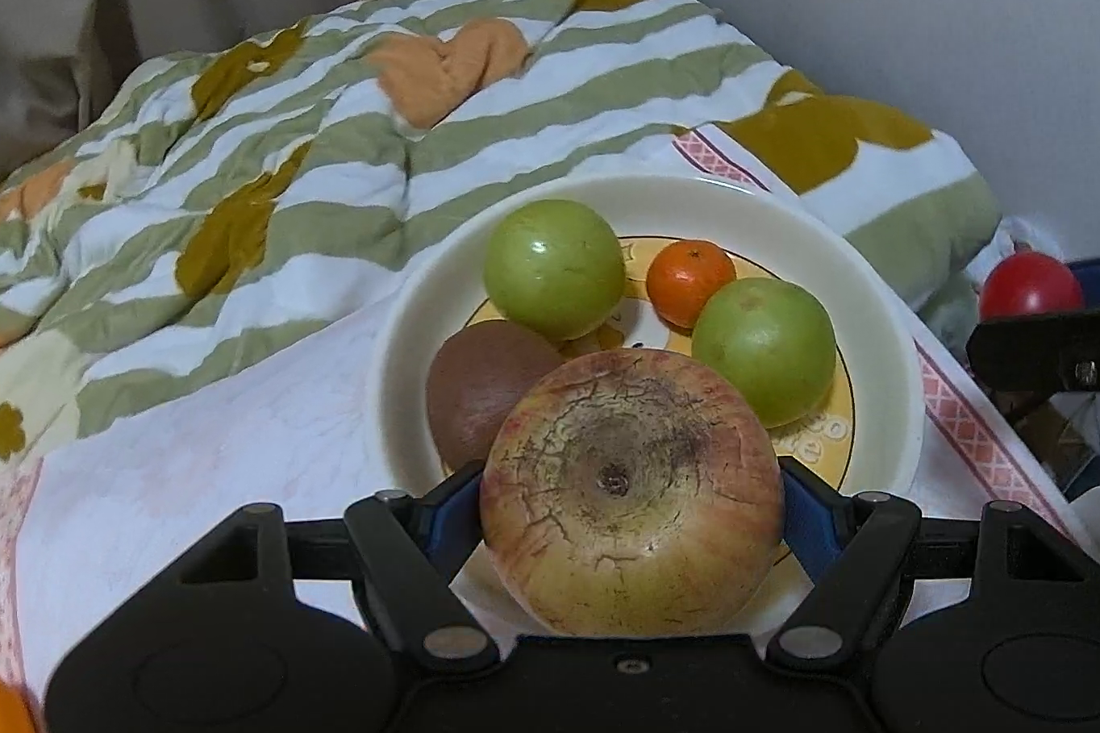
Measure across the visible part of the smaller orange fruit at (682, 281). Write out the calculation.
Actual span ≈ 3.6 cm
Edge pixels: (656, 311), (715, 244)
Span in pixels = √((715 - 656)² + (311 - 244)²) = 89 px
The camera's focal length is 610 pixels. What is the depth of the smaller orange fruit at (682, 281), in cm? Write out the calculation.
Distance from the camera = focal length · actual span / span in pixels = 610 · 3.6 / 89 = 24.7 cm
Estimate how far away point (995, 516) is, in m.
0.086
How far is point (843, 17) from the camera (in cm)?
76.7
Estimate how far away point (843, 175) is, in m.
0.457
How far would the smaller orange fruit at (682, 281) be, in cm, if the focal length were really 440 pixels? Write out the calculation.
Distance from the camera = focal length · actual span / span in pixels = 440 · 3.6 / 89 = 17.8 cm
